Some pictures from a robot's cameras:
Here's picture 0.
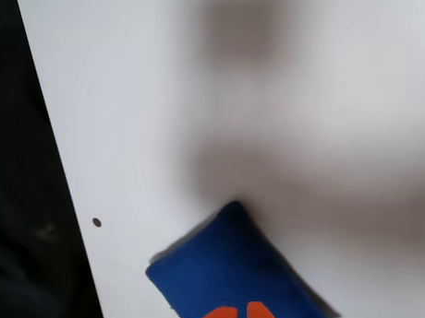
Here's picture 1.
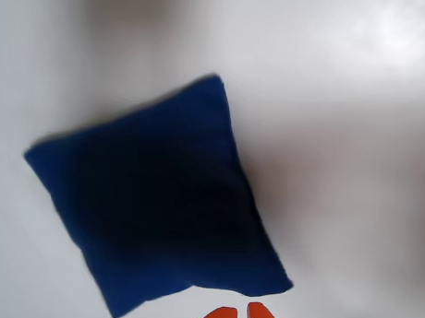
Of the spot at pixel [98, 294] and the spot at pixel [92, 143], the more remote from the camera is the spot at pixel [98, 294].
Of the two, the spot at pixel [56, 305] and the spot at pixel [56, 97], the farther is the spot at pixel [56, 305].
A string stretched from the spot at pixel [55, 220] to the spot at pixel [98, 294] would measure 2 in.
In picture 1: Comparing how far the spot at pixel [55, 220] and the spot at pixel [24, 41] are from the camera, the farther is the spot at pixel [55, 220].
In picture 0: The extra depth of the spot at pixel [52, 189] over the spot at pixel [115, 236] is 4 in.
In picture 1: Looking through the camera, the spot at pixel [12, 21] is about 6 in away.
